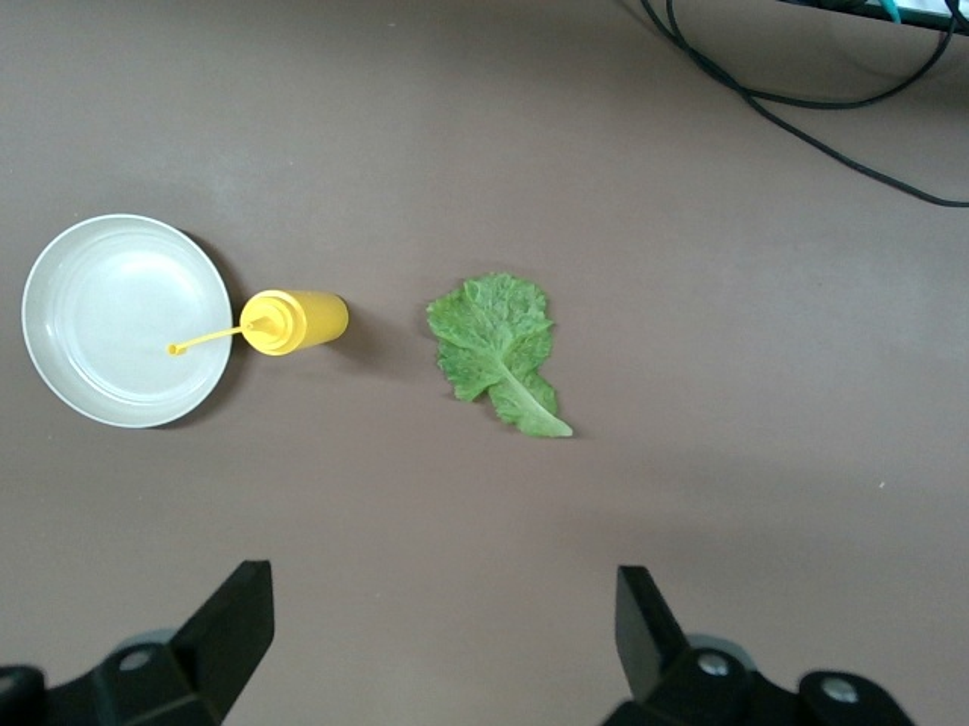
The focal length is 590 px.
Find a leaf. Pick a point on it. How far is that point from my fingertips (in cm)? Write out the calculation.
Where the fingertips would meet: at (449, 578), depth ~ 16.4 cm
Leaf: at (489, 324), depth ~ 54.5 cm
Forward = object depth - fingertip depth = 54.5 - 16.4 = 38.1 cm
Right of the fingertips ~ 1.2 cm
Down from the fingertips ~ -9.8 cm
Distance = sqrt(forward**2 + right**2 + down**2) = sqrt(38.1**2 + 1.2**2 + (-9.8)**2) = 39.4 cm
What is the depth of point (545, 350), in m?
0.560
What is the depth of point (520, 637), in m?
0.594
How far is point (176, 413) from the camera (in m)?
0.552
